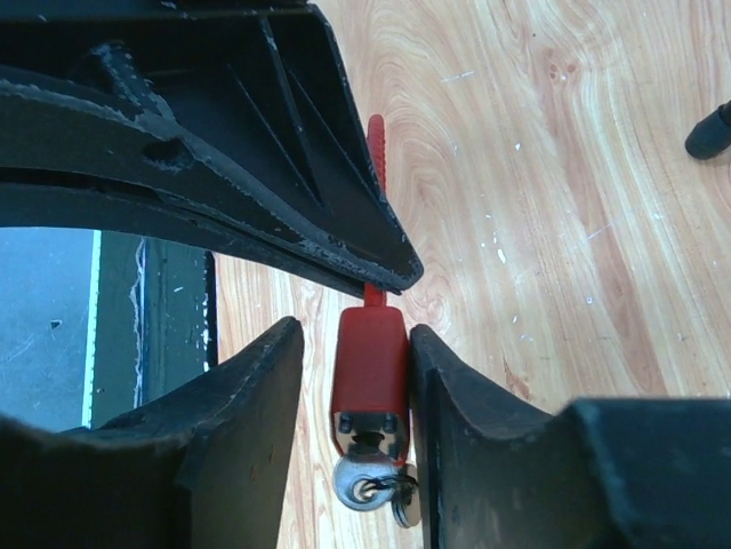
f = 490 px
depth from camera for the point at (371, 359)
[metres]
Roughly 0.118 metres

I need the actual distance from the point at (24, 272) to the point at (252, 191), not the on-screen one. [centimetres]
Roughly 49.0 centimetres

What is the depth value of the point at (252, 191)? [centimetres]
Roughly 10.4 centimetres

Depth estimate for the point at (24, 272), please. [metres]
Roughly 0.483 metres

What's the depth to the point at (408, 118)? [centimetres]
Roughly 33.9 centimetres

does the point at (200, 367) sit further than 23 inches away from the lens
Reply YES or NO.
NO

